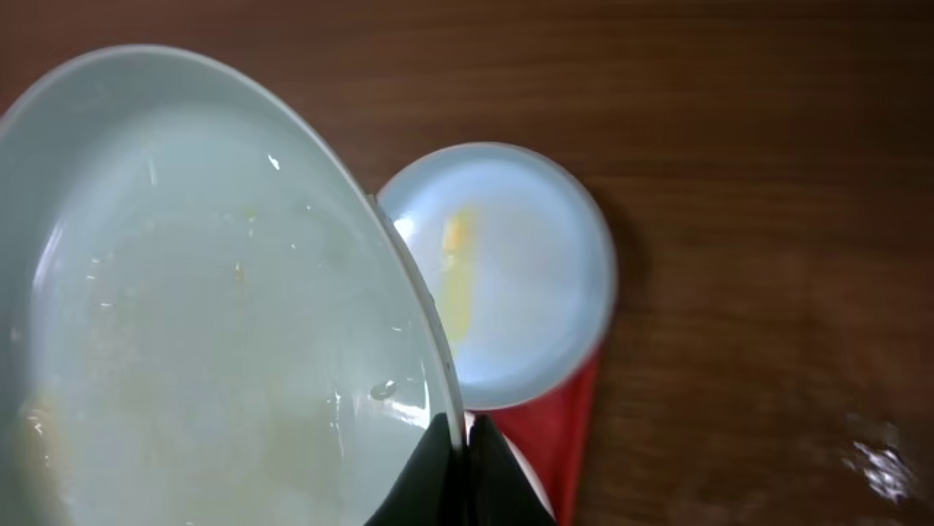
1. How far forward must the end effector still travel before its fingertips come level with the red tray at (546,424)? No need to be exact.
The fingertips would come level with the red tray after a forward move of 184mm.
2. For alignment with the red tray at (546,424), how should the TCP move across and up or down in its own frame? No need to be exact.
To line the gripper up with the red tray at (546,424) in its own frame, it should move 58mm to the right and 172mm down.
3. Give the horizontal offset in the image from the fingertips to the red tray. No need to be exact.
Measured sideways from the fingers, the position of the red tray is 58mm to the right.
